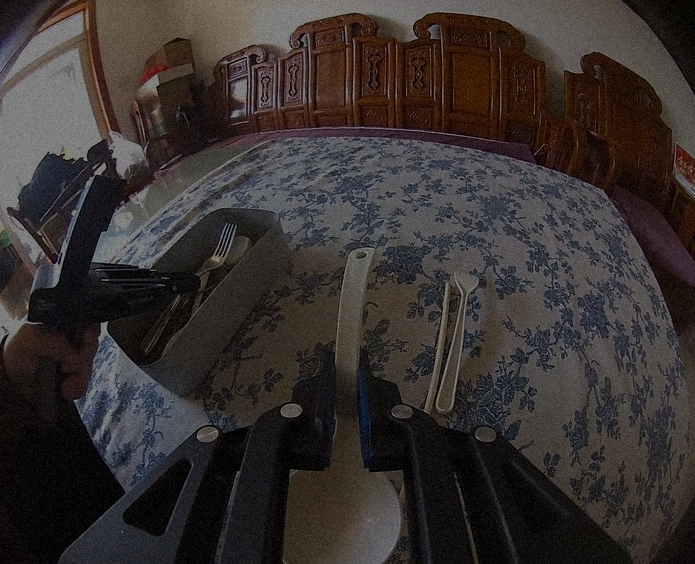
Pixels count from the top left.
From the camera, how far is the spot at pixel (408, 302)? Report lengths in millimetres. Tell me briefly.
Depth: 238 mm.

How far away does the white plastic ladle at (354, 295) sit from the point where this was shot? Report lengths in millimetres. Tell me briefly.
Close to 132 mm.

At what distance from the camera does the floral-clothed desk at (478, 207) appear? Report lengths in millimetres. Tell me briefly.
It's about 343 mm away.

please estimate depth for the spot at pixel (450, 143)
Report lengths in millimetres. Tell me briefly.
884 mm or so.

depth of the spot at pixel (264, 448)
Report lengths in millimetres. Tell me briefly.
I'd say 58 mm.

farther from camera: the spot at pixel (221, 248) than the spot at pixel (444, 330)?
Yes.

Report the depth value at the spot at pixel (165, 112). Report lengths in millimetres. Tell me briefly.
1271 mm.

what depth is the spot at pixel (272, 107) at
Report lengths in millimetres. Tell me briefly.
I'd estimate 1323 mm.

